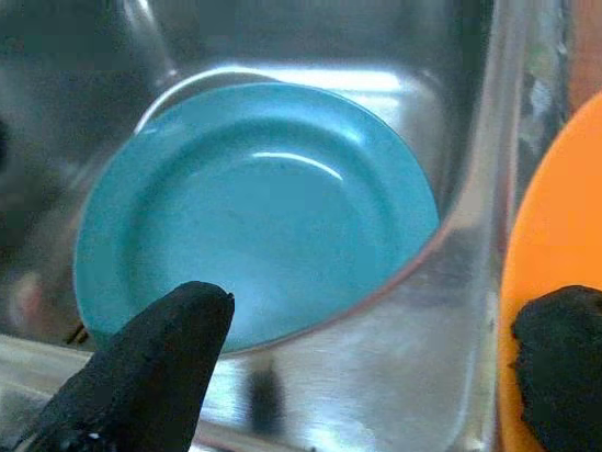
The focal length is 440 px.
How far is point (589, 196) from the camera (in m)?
0.12
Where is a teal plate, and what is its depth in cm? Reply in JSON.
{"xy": [258, 207], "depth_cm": 30.1}
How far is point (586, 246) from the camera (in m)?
0.12
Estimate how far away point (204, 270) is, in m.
0.28
